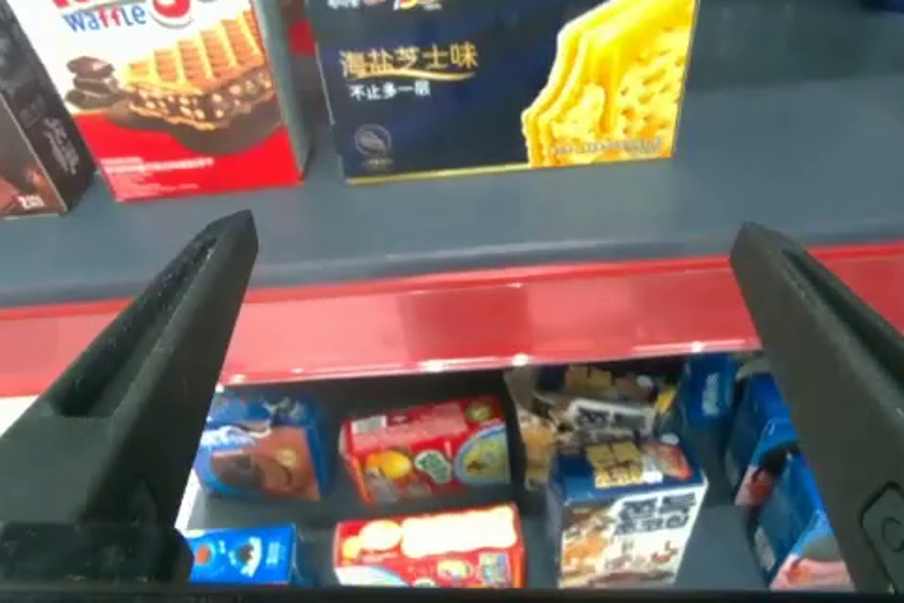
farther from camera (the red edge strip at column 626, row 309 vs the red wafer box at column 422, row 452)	The red wafer box
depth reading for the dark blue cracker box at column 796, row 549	18.8 inches
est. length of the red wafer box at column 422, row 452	6.0 inches
